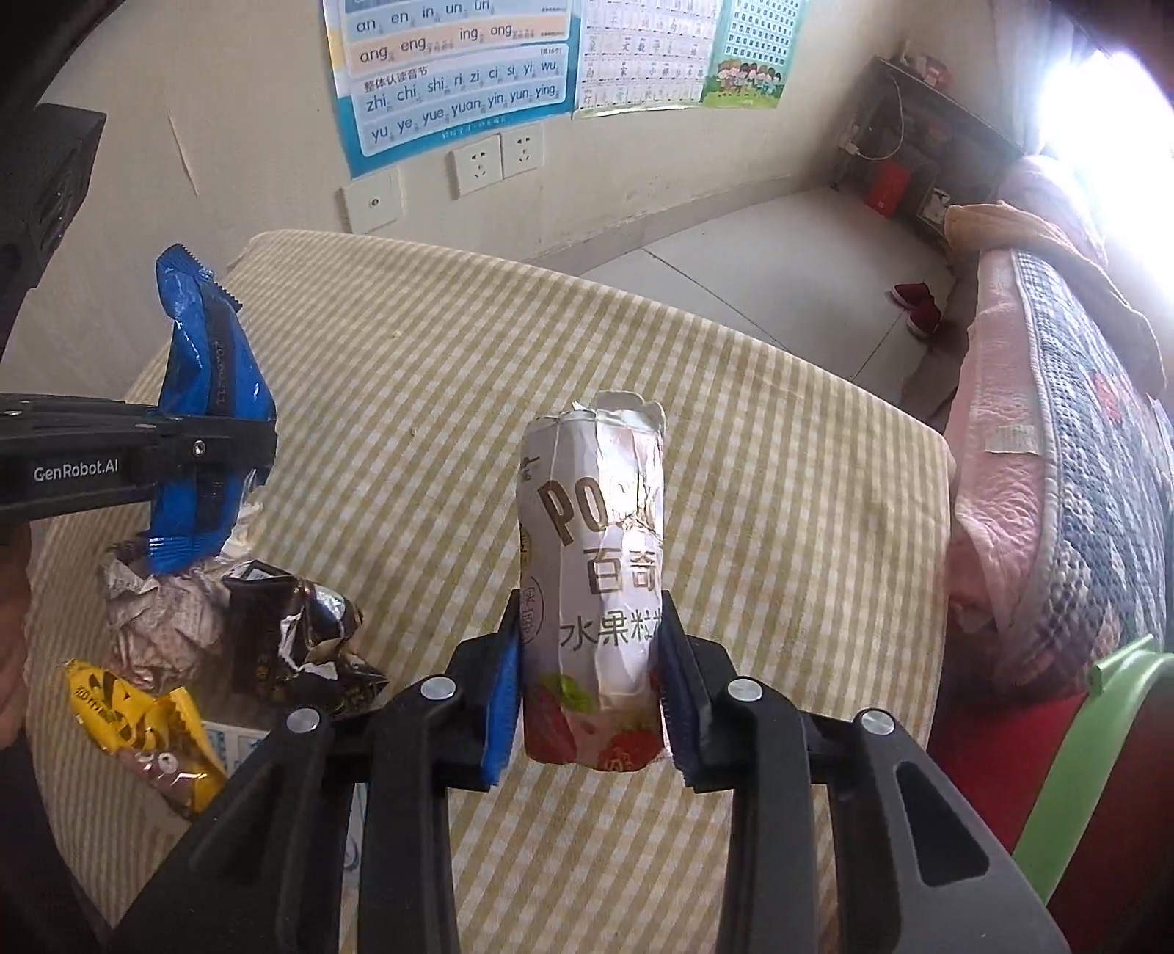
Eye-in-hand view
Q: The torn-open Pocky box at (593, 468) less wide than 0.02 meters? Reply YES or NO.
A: NO
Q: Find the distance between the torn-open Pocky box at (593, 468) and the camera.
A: 106 millimeters
